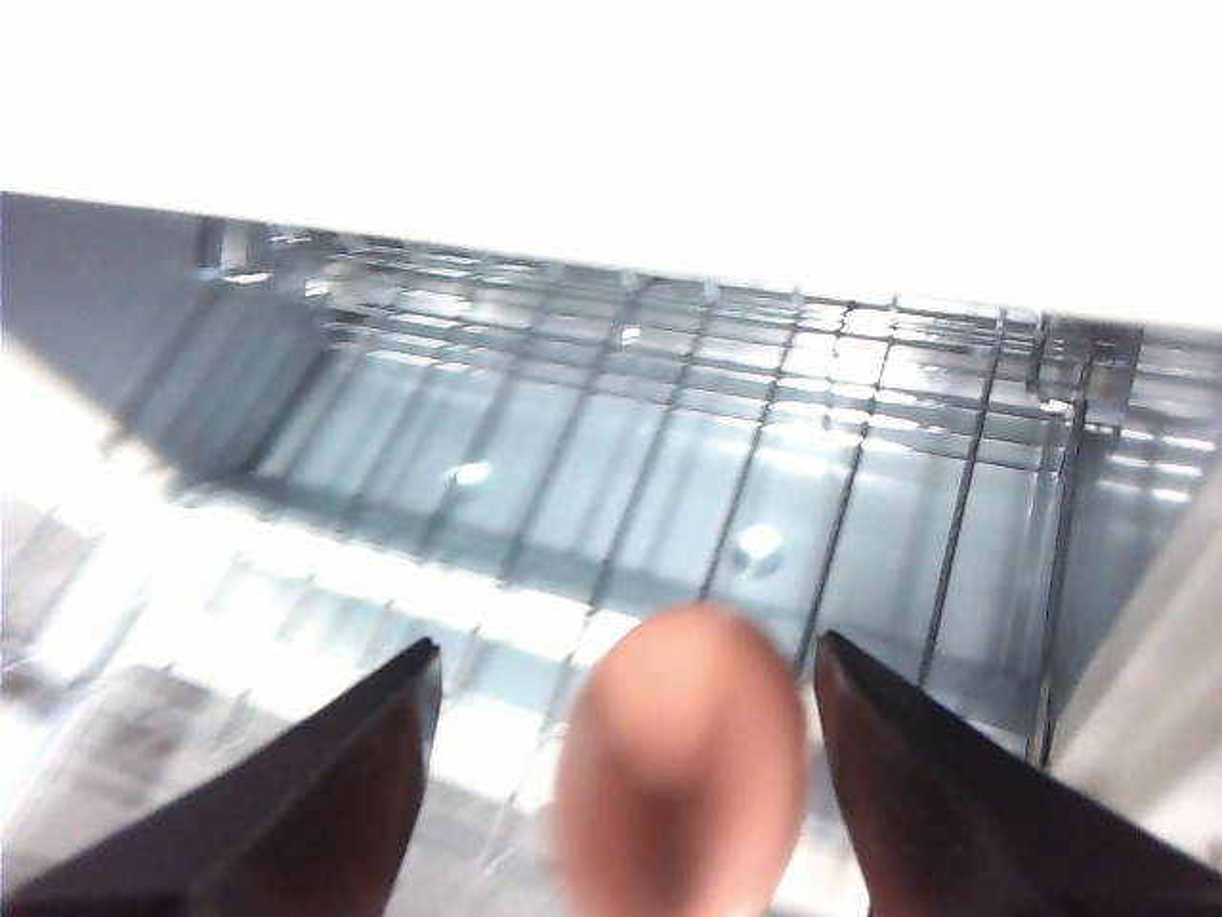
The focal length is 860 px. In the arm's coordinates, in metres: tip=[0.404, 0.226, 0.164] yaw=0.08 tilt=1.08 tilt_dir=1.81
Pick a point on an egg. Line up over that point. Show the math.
Egg: pixel (680, 776)
Going straight down, the gripper lands at: (660, 706)
Error right in the picture: about 0.003 m
Error up in the picture: about -0.011 m
Picture right, in the arm's axes = (cos(yaw), sin(yaw)) = (cos(0.08), sin(0.08)) = (0.997, 0.080)
Picture up, in the arm's axes = (-sin(yaw), cos(yaw)) = (-0.080, 0.997)
Move = error right * picture right + error up * picture up = 0.003 * (0.997, 0.080) + (-0.011) * (-0.080, 0.997) = (0.004, -0.011) m
New position = tip + move = (0.404, 0.226) + (0.004, -0.011) = (0.408, 0.215) m
Length of the move = sqrt(0.004^2 + (-0.011)^2) = 0.012 m
Already lined up (within 0.02 m)? 0.012 < 0.02, so yes
